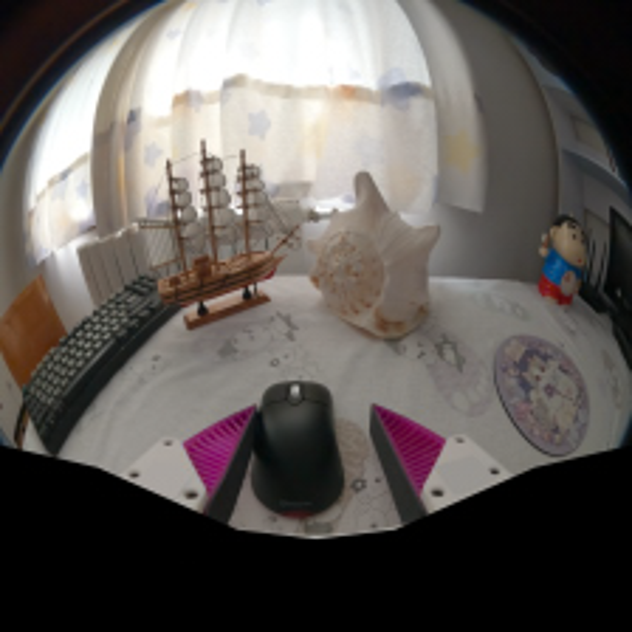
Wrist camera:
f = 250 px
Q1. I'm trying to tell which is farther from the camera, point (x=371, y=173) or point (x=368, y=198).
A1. point (x=371, y=173)

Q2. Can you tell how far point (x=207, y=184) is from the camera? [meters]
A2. 0.241

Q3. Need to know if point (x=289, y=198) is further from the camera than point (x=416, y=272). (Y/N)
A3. Y

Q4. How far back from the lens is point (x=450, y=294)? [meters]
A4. 0.390

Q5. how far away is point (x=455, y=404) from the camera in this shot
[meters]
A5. 0.206

